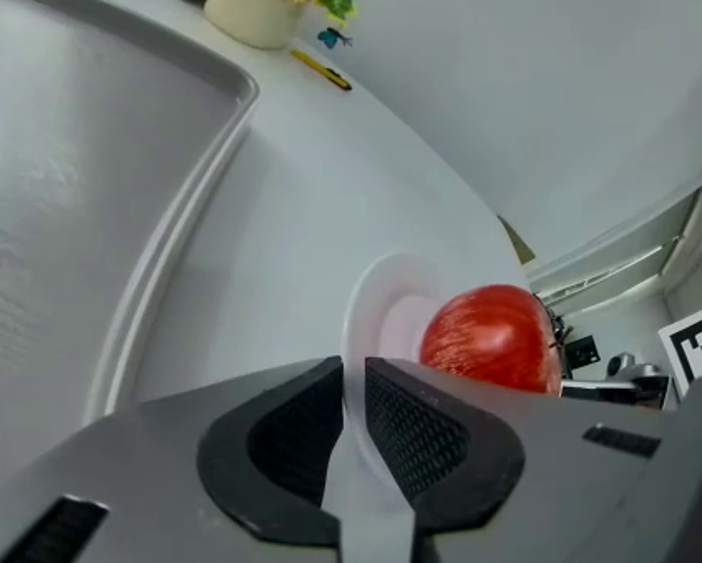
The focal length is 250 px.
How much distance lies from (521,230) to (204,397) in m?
1.27

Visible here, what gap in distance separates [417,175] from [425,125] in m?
0.33

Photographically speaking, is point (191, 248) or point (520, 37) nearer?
point (191, 248)

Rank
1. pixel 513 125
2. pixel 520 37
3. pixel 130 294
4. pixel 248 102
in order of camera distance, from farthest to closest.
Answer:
pixel 513 125 → pixel 520 37 → pixel 248 102 → pixel 130 294

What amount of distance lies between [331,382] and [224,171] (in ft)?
0.43

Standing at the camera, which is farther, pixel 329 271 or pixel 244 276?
pixel 329 271

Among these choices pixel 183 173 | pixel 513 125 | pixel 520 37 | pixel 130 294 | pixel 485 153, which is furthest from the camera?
pixel 485 153

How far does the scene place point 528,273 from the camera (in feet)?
4.78

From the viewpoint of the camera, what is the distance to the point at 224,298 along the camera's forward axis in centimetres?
11.1

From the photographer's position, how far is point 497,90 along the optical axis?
451 mm

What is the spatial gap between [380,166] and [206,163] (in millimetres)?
214

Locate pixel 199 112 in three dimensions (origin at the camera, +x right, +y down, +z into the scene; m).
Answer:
(-0.092, -0.099, 0.115)

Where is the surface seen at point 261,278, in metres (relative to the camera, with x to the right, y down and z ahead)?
(-0.047, -0.001, 0.127)

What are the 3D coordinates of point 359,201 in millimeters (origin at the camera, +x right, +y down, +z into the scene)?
(7, -70, 212)

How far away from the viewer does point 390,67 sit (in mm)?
415

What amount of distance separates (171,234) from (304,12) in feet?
1.02

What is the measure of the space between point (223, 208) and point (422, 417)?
0.438 feet

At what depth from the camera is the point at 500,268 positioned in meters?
0.43

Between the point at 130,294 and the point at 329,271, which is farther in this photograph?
the point at 329,271

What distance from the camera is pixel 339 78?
0.29 meters

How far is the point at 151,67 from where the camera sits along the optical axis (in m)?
0.10

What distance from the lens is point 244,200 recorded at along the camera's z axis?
0.14 metres

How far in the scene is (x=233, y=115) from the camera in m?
0.13
